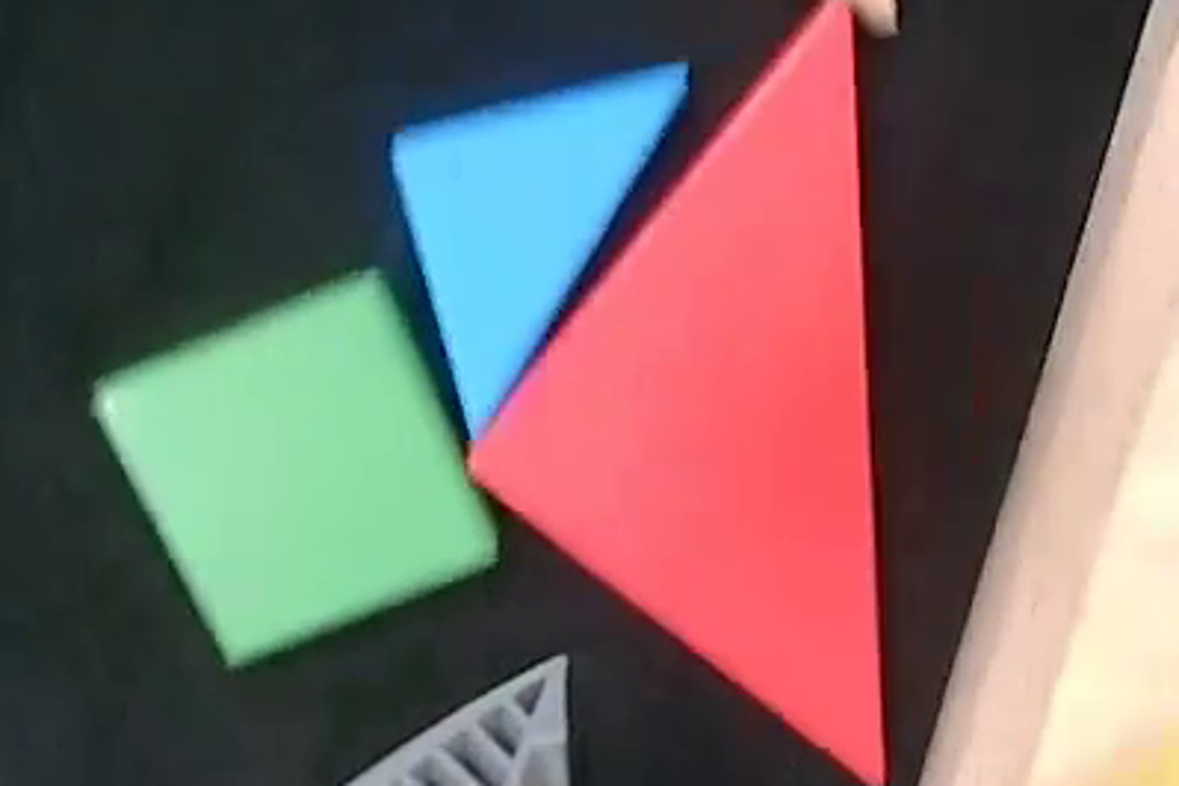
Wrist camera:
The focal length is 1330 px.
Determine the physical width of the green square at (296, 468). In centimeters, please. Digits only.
3.6
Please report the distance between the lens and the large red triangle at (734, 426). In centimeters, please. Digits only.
16.0
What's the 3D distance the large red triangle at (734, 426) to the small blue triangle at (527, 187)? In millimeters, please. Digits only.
37
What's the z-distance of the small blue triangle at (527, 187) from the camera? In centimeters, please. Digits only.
14.9
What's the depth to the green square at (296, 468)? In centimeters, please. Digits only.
15.6
